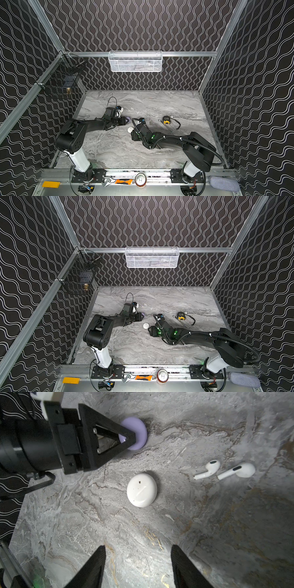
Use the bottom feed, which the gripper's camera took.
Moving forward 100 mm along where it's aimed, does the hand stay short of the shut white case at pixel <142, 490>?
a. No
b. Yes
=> a. No
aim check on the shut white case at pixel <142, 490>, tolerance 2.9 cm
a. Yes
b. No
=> a. Yes
